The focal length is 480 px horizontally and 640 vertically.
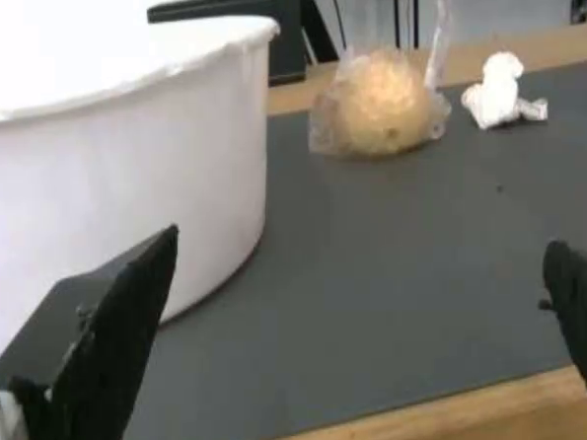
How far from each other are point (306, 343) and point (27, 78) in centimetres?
25.3

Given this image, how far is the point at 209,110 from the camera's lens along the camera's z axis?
8.15 inches

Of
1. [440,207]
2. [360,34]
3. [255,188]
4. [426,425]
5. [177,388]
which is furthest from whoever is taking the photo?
[360,34]

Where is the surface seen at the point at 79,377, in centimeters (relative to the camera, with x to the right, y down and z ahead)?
(-3.7, 2.0, 8.3)

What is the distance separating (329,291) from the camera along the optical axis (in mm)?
237

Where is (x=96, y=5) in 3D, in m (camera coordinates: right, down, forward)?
(-0.304, -0.249, 0.774)

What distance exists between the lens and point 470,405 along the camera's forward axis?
16.7 cm

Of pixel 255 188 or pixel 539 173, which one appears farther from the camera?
pixel 539 173

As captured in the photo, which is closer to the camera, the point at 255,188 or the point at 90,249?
the point at 90,249

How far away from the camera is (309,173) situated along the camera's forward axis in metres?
0.369

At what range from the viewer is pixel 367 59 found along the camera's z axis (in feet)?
1.238

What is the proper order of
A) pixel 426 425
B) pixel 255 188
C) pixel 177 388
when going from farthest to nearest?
pixel 255 188, pixel 177 388, pixel 426 425

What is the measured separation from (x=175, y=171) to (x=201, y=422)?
76mm

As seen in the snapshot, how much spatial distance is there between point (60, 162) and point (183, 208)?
0.051 m

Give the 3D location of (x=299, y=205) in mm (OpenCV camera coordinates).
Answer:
(5, -7, 322)

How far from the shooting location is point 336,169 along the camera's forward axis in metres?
0.365

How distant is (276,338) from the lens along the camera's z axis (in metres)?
0.212

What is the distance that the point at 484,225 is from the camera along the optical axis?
0.268m

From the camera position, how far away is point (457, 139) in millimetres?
386

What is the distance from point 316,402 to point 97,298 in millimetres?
104

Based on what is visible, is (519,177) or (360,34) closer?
(519,177)

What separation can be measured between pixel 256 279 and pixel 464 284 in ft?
0.347
